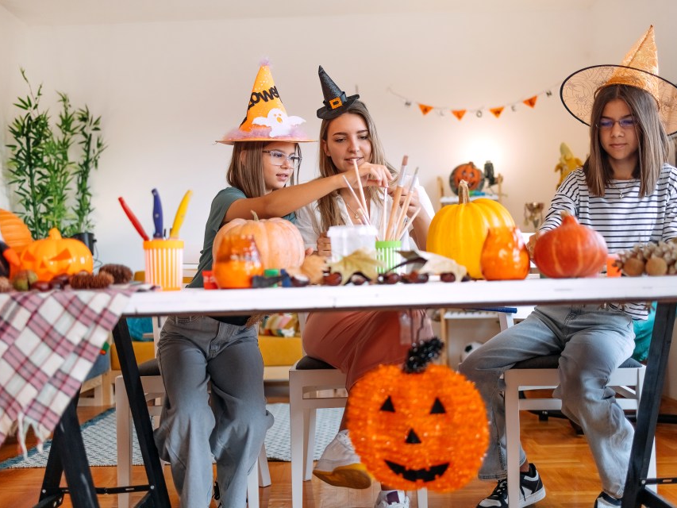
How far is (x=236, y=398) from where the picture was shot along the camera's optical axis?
169 cm

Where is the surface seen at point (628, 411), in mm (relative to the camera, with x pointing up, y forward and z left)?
(-799, 3427, -1474)

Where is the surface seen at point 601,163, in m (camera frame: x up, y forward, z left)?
(0.27, 1.98, -0.77)

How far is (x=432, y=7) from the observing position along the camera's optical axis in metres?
5.13

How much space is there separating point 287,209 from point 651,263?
830 mm

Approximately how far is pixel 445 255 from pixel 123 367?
766 millimetres

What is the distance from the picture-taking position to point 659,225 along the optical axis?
6.31ft

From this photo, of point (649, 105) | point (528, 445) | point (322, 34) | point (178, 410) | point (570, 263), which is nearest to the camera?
point (570, 263)

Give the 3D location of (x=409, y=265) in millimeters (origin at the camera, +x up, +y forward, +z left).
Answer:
(-24, 1432, -149)

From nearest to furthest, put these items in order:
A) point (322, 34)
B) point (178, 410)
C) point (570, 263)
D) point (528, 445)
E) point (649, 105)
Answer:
point (570, 263)
point (178, 410)
point (649, 105)
point (528, 445)
point (322, 34)

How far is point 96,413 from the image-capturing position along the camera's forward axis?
12.6ft

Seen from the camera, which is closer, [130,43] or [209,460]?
[209,460]

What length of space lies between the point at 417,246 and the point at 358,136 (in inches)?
15.1

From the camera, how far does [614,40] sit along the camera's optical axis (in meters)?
4.62

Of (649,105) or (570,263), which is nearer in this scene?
(570,263)

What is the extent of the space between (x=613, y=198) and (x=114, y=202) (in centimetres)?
428

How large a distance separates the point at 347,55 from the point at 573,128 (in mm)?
1823

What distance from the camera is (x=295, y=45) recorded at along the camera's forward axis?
5277 millimetres

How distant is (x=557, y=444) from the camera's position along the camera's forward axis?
289cm

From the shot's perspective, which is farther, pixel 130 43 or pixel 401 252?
pixel 130 43

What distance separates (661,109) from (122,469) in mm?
1911

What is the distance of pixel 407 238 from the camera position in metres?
2.00

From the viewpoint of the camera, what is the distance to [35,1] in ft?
16.1
